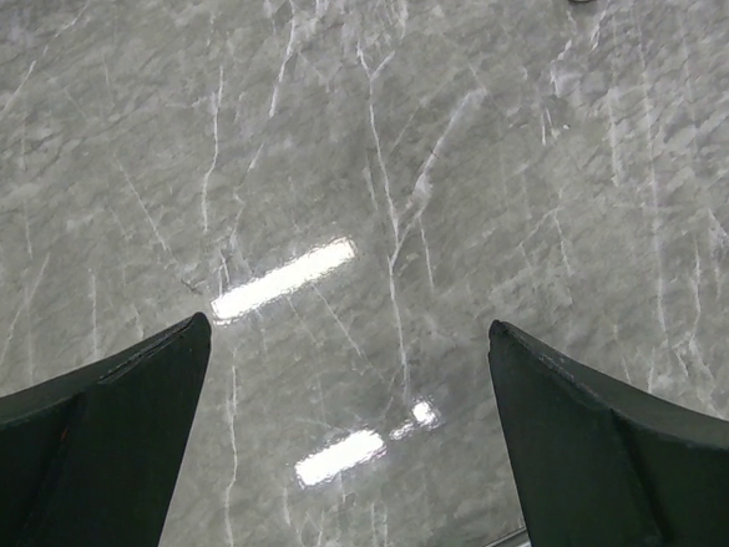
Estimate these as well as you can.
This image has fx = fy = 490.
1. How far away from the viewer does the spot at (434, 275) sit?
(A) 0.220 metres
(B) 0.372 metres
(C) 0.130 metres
B
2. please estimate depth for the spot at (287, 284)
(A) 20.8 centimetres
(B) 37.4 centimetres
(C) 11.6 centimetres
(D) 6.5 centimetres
B
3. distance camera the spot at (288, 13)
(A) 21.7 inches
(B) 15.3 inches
B
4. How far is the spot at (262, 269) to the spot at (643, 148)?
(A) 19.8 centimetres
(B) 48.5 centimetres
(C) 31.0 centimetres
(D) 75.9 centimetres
C
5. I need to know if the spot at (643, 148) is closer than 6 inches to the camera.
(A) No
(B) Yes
A
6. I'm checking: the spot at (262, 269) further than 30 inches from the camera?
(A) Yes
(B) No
B
